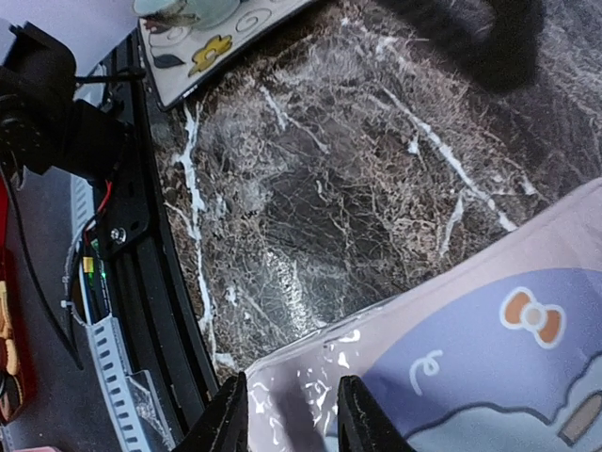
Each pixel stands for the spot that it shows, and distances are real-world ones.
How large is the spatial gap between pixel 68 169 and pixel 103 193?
0.047 meters

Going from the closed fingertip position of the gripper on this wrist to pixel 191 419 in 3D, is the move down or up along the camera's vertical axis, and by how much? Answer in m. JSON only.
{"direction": "down", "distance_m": 0.081}

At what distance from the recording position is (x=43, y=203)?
13.06 inches

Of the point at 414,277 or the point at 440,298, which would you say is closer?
the point at 440,298

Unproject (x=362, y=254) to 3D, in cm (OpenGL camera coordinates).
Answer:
(3.8, -1.5, -17.2)

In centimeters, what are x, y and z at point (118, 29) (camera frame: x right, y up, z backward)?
(-23.9, 27.1, -34.3)

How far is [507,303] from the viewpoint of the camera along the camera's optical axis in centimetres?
8.6

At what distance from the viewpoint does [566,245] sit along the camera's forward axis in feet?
0.269

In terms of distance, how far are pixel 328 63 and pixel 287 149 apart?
7.3 cm

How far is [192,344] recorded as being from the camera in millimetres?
200

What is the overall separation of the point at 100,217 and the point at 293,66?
0.209 m

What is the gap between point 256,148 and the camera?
0.708ft

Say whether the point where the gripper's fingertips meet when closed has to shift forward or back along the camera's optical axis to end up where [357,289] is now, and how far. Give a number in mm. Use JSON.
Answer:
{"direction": "forward", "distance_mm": 75}

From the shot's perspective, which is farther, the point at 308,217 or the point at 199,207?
the point at 199,207

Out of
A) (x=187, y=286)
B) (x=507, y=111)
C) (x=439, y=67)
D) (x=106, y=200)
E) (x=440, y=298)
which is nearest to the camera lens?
(x=440, y=298)

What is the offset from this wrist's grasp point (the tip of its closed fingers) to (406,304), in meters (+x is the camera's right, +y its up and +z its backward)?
(0.037, 0.027, -0.004)

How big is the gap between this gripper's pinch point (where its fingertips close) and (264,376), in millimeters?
16

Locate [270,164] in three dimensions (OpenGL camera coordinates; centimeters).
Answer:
(-1.4, 4.1, -20.8)

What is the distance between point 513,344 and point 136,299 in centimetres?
24.2

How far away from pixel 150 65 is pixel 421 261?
0.969ft

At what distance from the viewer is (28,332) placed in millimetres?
293

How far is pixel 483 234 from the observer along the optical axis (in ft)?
0.489

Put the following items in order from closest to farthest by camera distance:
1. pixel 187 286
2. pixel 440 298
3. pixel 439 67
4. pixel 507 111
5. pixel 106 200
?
pixel 440 298 < pixel 507 111 < pixel 439 67 < pixel 187 286 < pixel 106 200

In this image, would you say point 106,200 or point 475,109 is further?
point 106,200

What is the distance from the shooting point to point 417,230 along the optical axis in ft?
0.538

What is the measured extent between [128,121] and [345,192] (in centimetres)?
22.8

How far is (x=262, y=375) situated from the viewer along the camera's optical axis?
4.19 inches
